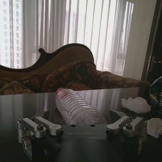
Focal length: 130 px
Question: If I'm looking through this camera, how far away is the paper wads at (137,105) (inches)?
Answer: 14.9 inches.

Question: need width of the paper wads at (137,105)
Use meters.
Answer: 0.044 meters.

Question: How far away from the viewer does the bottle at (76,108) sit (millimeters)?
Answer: 244 millimeters.

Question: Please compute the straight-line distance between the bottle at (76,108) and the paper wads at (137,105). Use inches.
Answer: 8.8 inches.

